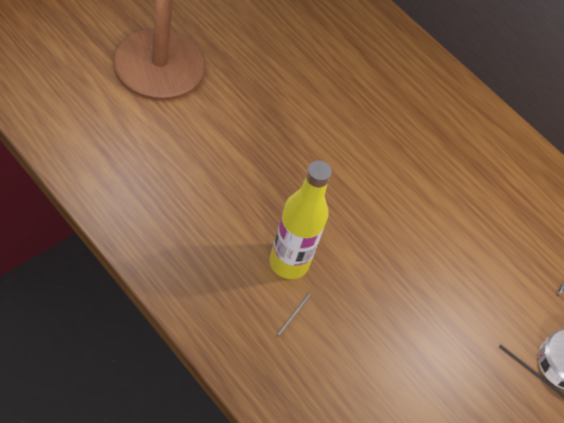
<question>Tell me how far into the scene the bottle at (301, 224) sits, measured from the camera.</question>
<answer>Roughly 1.21 meters</answer>
<question>Distance of pixel (169, 61) from the lens?</question>
<answer>Roughly 1.50 meters</answer>
<question>the depth at pixel (145, 33)?</question>
<answer>Roughly 1.53 meters</answer>
<question>Please compute the straight-line distance between pixel (273, 165) and the bottle at (301, 224).</question>
<answer>Roughly 0.25 meters</answer>
<question>Depth ordering question: pixel (273, 165) in front of pixel (145, 422) relative to the camera? True or false?</question>
<answer>True</answer>
<question>What's the range from the camera to pixel (352, 304)?</question>
<answer>Roughly 1.32 meters</answer>
